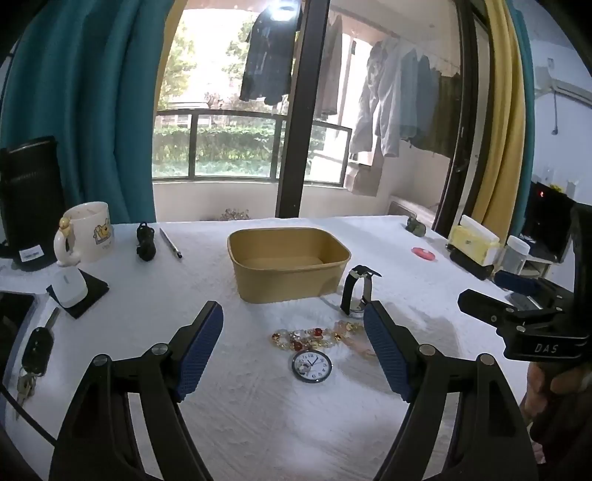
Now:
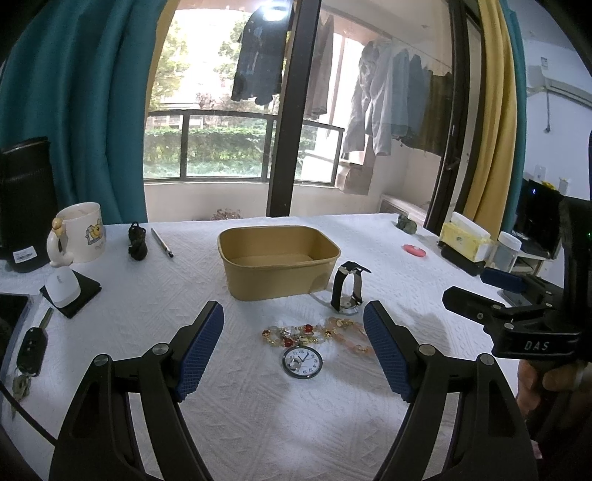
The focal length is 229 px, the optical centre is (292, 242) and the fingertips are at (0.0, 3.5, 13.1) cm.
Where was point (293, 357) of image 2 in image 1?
[302, 361]
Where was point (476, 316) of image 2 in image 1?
[490, 319]
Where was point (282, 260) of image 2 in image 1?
[292, 262]
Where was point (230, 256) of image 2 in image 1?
[240, 258]
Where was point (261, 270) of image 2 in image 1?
[270, 272]
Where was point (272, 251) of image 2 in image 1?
[282, 253]
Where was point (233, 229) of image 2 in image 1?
[243, 231]
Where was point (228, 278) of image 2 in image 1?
[238, 280]
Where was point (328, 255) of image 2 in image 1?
[339, 258]
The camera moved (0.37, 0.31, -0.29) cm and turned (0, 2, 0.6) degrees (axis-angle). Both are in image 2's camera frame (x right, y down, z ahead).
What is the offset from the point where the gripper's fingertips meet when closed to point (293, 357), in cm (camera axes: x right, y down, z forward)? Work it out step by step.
Match in image 1: (302, 361)
Lens distortion: too large to triangulate
Depth ≈ 20.7 cm
Right of the camera ≈ 0.1 cm
Down from the camera ≈ 11.5 cm
From the fingertips = (right, down, depth) − fingertips = (0.1, 11.5, 20.7) − (0.0, 3.5, 13.1) = (0.1, 8.0, 7.6) cm
Between the fingers? no
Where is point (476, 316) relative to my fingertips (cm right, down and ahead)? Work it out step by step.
Match in image 1: (490, 319)
Lens distortion: too large to triangulate
Depth ≈ 11.2 cm
Right of the camera ≈ 12.6 cm
Down from the camera ≈ 5.1 cm
From the fingertips = (right, down, depth) − fingertips = (12.6, 5.1, 11.2) − (0.0, 3.5, 13.1) = (12.6, 1.6, -1.9) cm
Between the fingers? no
